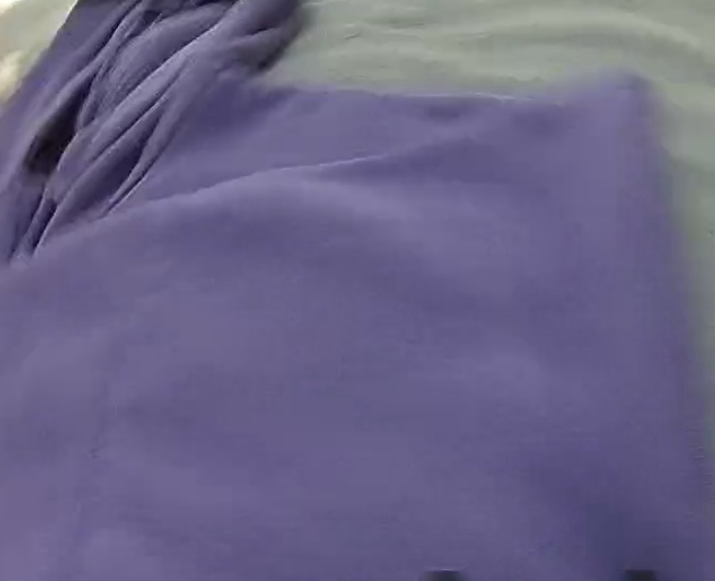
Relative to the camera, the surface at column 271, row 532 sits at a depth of 152 mm.
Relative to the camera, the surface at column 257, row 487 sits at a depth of 162 mm.
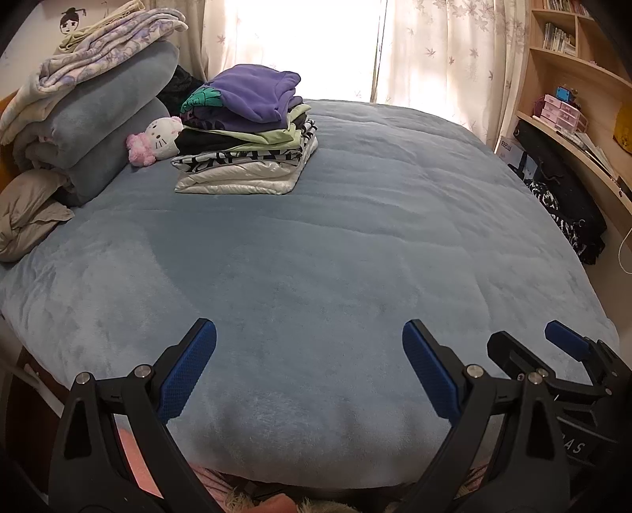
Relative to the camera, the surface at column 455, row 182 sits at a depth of 721 mm.
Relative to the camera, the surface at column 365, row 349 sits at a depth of 338 mm.
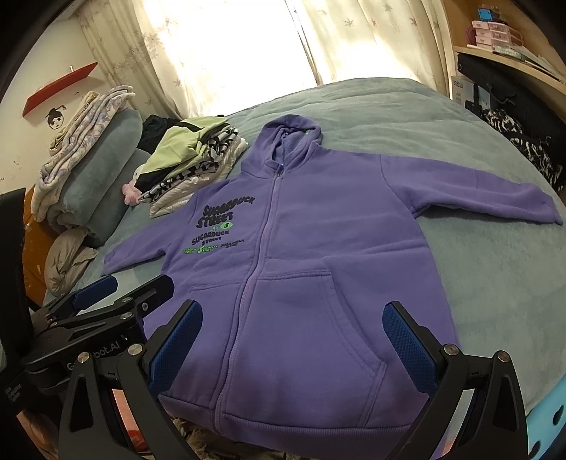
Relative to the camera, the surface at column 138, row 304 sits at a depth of 119 mm.
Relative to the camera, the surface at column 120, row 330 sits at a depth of 89 mm.
